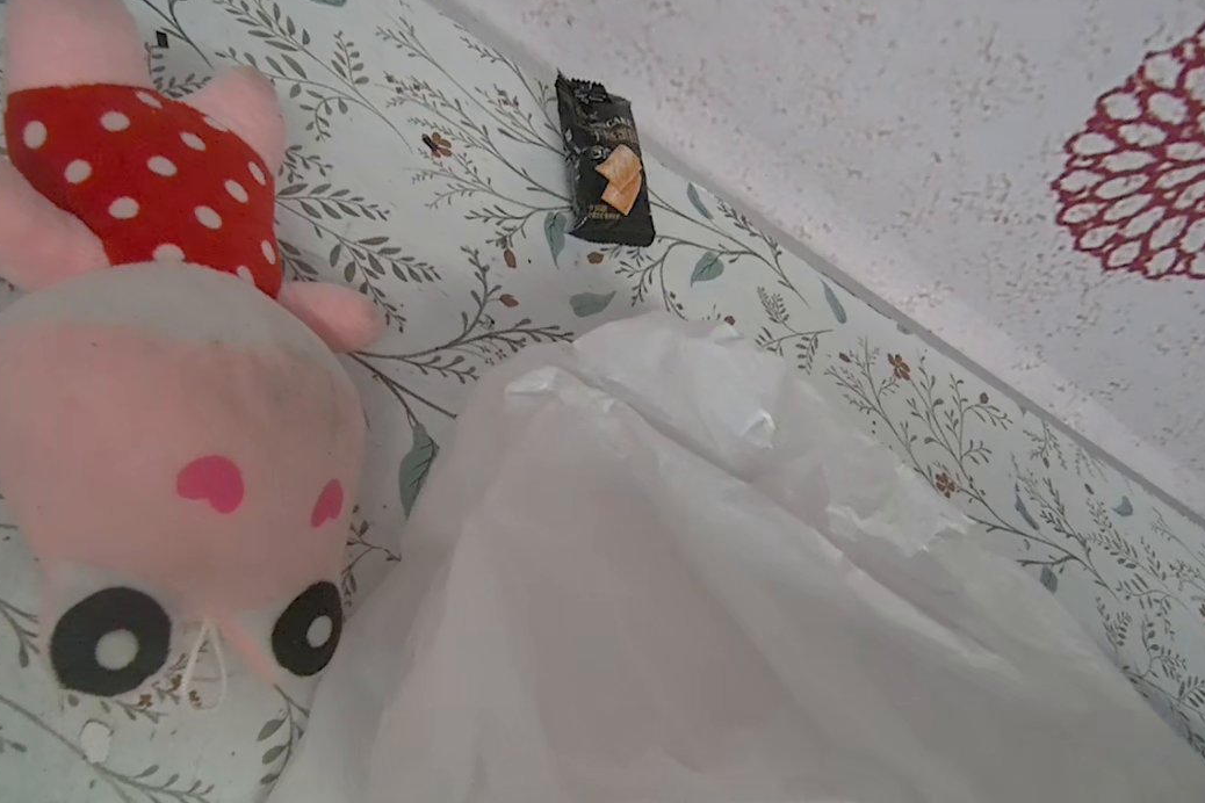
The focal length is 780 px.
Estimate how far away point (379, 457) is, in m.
0.311
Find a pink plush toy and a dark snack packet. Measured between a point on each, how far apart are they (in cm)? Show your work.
Pink plush toy: pixel (161, 388), depth ≈ 19.9 cm
Dark snack packet: pixel (610, 195), depth ≈ 39.7 cm
Gap in the image plane ≈ 16.9 cm
Depth gap = 39.7 - 19.9 = 19.8 cm
Straight-line distance = √(gap in the image plane² + depth gap²) = √(16.9² + 19.8²) = 26.0 cm
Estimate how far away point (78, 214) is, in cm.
23.3
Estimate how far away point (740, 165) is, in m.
0.500
